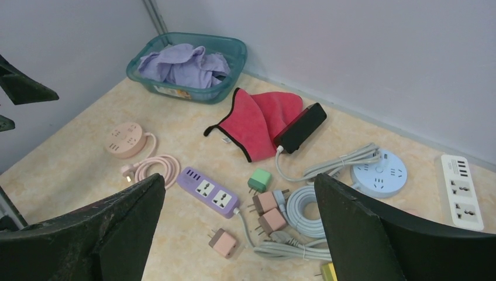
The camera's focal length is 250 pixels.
The approach-axis offset between the TCP and the plug seen at (x=223, y=243) is 92 millimetres.
For the fingers to line up with the plug seen at (x=223, y=243), the hand should shift 46 millimetres left.
